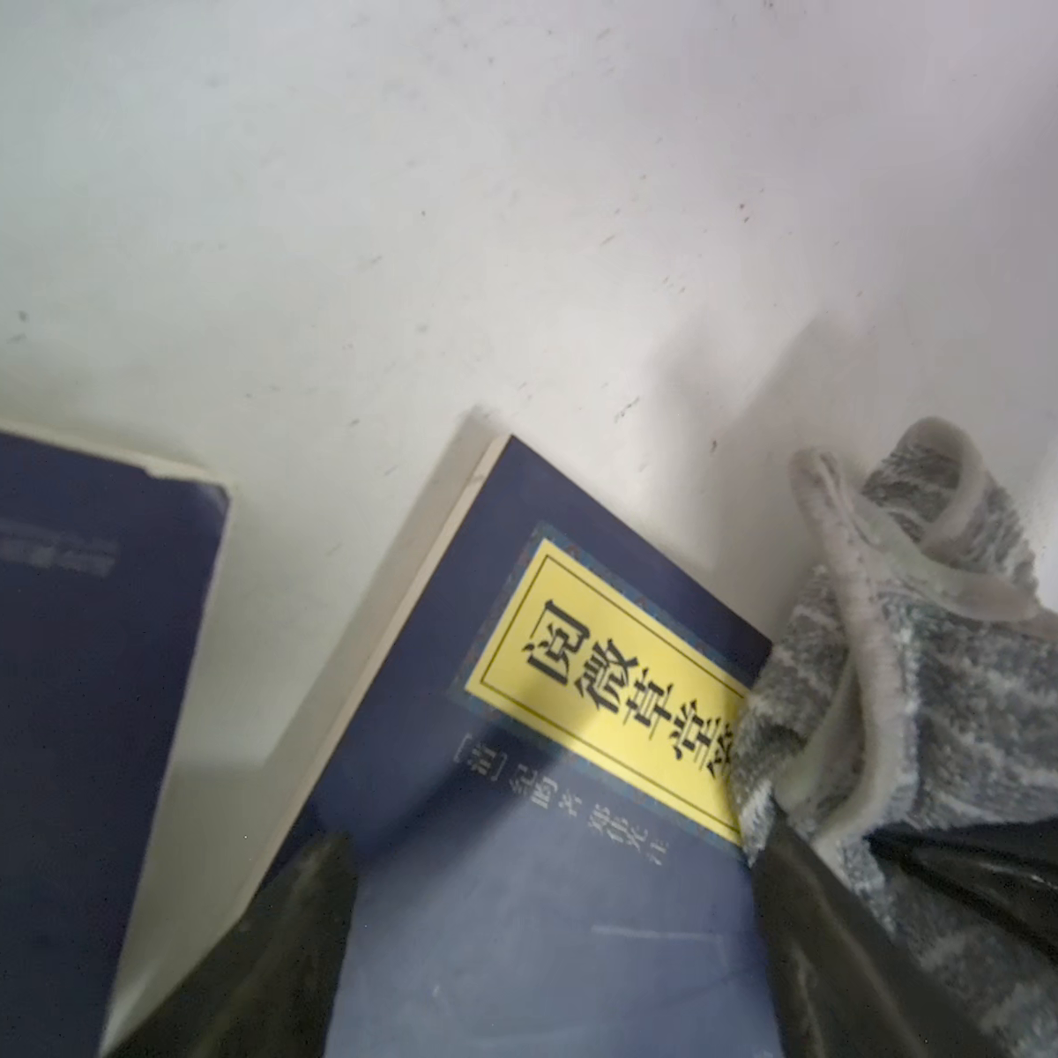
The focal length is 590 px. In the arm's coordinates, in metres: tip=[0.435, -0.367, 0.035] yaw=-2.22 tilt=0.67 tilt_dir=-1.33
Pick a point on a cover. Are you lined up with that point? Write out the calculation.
Cover: pixel (435, 752)
Where the gripper would land if lowered vertically: (504, 796)
Gap right in the image ≈ -0.013 m
Gap up in the image ≈ 0.010 m
Image right, in the arm's axes = (cos(yaw), sin(yaw)) = (cos(-2.22), sin(-2.22)) = (-0.605, -0.797)
Image up, in the arm's axes = (-sin(yaw), cos(yaw)) = (0.797, -0.605)
Move = gap right × image right + gap up × image up = -0.013 × (-0.605, -0.797) + 0.010 × (0.797, -0.605) = (0.016, 0.004) m
New position = tip + move = (0.435, -0.367) + (0.016, 0.004) = (0.451, -0.363) m
Distance to move = √(0.016² + 0.004²) = 0.016 m
Lined up (within 0.02 m)? 0.016 < 0.02, so yes
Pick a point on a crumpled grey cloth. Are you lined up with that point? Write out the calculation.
Crumpled grey cloth: pixel (959, 688)
Where the gripper would land if lowered vertically: (504, 796)
Gap right in the image ≈ 0.092 m
Gap up in the image ≈ 0.018 m
Image right, in the arm's axes = (cos(yaw), sin(yaw)) = (cos(-2.22), sin(-2.22)) = (-0.605, -0.797)
Image up, in the arm's axes = (-sin(yaw), cos(yaw)) = (0.797, -0.605)
Move = gap right × image right + gap up × image up = 0.092 × (-0.605, -0.797) + 0.018 × (0.797, -0.605) = (-0.041, -0.084) m
New position = tip + move = (0.435, -0.367) + (-0.041, -0.084) = (0.394, -0.451) m
Distance to move = √((-0.041)² + (-0.084)²) = 0.093 m
Lined up (within 0.02 m)? 0.093 ≥ 0.02, so no
